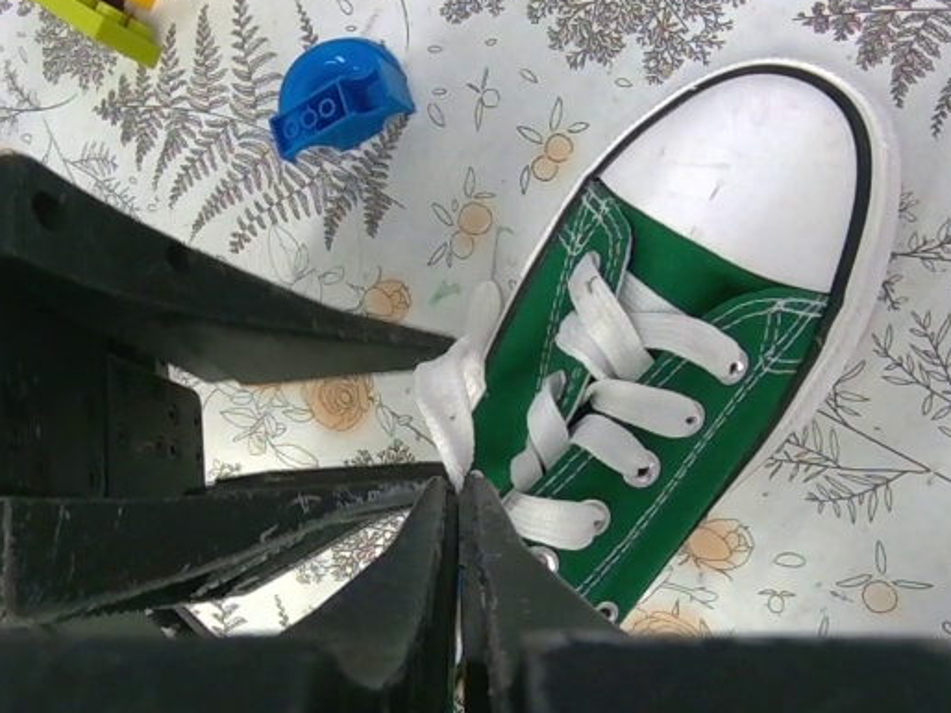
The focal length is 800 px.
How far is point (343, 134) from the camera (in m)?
0.286
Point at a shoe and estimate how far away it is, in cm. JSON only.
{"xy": [666, 350], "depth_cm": 20.0}
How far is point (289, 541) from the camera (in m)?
0.182
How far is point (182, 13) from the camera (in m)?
0.331
